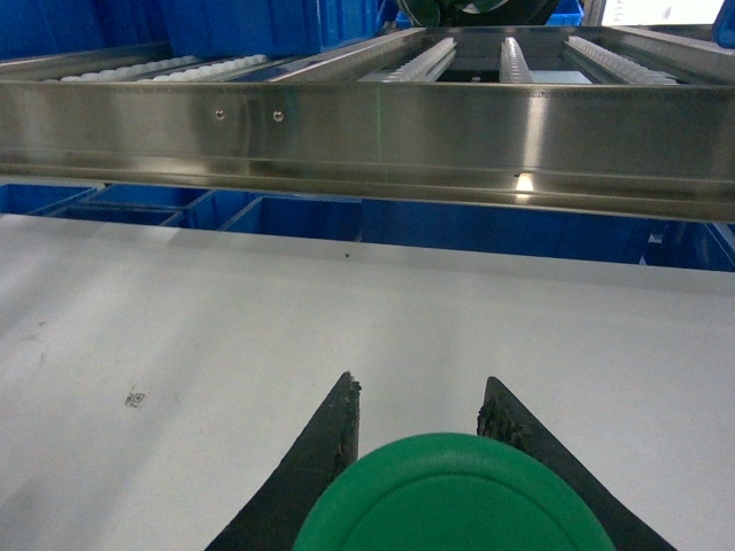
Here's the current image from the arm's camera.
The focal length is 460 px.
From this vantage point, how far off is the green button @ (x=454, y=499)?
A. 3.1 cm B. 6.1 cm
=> B
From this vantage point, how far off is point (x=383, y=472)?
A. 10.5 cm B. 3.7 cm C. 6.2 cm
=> C
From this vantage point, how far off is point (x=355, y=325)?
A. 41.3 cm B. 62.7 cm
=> A
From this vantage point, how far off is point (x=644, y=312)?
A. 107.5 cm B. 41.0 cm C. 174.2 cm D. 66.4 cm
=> B
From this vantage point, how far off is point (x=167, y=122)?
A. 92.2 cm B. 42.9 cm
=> B
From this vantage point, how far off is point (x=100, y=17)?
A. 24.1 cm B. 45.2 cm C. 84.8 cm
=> C
